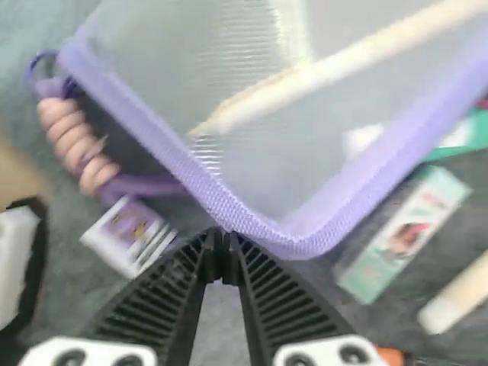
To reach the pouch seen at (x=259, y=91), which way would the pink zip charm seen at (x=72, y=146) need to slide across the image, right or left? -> Right.
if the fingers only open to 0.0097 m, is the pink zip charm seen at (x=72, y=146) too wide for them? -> Yes.
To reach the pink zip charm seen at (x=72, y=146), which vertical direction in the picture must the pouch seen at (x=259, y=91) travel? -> Down.
